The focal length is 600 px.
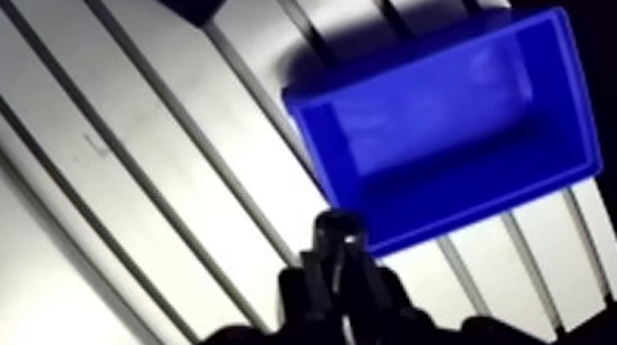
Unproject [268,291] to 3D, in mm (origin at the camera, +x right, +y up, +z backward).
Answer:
(-28, -87, -429)

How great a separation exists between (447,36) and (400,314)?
0.23 metres

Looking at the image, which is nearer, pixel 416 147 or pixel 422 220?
pixel 422 220

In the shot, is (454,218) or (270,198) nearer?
(454,218)

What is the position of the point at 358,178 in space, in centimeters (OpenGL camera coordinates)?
(3.4, -0.4, -40.1)

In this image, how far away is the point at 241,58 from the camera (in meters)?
0.38

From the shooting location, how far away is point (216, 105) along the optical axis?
38.4 centimetres

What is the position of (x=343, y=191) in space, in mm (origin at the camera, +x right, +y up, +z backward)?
(22, -12, -381)

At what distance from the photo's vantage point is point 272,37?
37.2 centimetres

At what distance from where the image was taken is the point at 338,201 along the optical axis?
1.222 feet

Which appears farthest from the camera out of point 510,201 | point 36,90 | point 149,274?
point 149,274

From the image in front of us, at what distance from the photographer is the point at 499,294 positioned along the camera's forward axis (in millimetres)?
437

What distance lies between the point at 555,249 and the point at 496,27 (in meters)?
0.20

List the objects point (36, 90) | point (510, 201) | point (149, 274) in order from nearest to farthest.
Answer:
point (510, 201)
point (36, 90)
point (149, 274)

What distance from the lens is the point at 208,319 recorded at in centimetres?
43.5

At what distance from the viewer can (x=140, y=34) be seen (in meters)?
0.37

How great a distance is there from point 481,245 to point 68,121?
0.31 m

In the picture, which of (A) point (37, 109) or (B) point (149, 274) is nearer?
(A) point (37, 109)

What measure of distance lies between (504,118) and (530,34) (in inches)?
2.65

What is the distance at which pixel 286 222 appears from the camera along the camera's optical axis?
0.41 metres

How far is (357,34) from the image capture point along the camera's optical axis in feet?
1.23

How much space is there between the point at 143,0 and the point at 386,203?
0.20 meters

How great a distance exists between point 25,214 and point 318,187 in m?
0.21
